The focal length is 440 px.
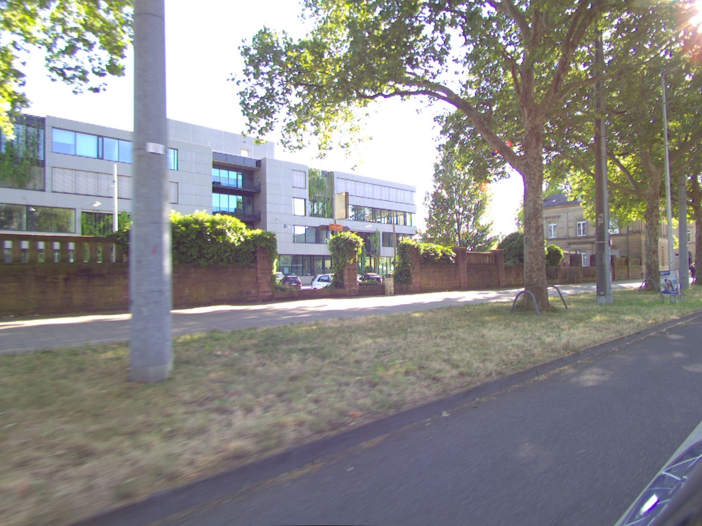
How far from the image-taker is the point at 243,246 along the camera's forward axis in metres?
16.3

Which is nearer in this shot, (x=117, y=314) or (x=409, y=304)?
(x=117, y=314)

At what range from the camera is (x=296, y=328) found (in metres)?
9.63

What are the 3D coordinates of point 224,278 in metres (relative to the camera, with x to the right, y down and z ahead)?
(-4.68, 0.54, 15.87)

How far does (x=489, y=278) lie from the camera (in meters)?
28.8

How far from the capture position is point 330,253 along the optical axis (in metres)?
20.3

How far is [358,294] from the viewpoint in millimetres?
20434

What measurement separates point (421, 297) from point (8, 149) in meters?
40.7

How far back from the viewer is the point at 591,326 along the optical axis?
389 inches

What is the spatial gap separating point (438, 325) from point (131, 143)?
7.39 metres

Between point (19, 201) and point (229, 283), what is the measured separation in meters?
35.0

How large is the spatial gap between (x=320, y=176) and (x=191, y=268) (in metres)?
50.5

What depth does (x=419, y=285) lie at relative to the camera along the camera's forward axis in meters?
23.6

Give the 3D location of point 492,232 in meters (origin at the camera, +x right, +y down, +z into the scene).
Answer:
(15.59, -3.24, 49.30)

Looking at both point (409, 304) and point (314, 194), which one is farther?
point (314, 194)

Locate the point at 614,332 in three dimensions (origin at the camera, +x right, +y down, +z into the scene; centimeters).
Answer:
(522, 134, 898)

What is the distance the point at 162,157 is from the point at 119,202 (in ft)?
148

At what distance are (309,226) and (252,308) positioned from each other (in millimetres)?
48307

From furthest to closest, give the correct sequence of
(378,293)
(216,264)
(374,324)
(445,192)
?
(445,192) → (378,293) → (216,264) → (374,324)

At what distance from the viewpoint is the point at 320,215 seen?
63.7 meters

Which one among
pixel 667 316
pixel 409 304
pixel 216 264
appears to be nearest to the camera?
pixel 667 316

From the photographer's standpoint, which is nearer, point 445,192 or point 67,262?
point 67,262

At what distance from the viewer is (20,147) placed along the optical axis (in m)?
38.6
